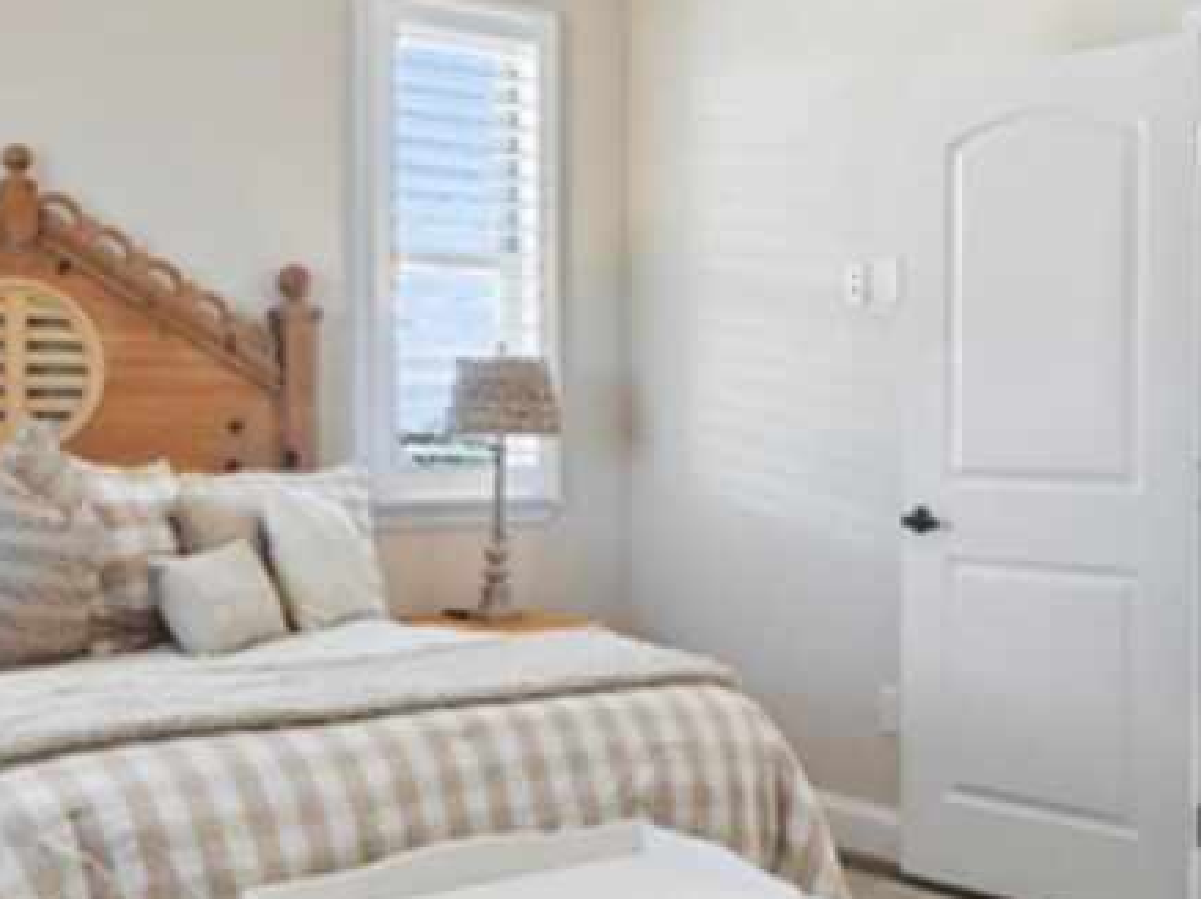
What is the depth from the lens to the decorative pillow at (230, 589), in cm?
357.8
